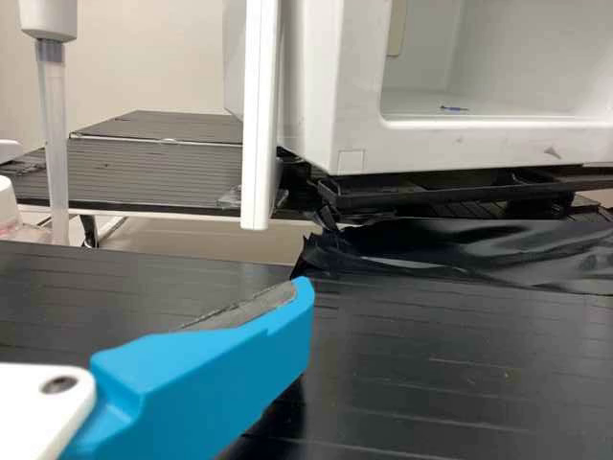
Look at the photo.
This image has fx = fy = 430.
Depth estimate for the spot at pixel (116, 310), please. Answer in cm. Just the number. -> 17.3
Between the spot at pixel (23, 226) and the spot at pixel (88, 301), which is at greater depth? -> spot at pixel (23, 226)
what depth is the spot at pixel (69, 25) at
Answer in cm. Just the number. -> 22.8
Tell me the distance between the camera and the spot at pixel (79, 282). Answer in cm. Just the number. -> 19.2
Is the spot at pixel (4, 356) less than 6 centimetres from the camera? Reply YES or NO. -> NO
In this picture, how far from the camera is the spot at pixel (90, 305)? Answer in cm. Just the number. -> 17.6
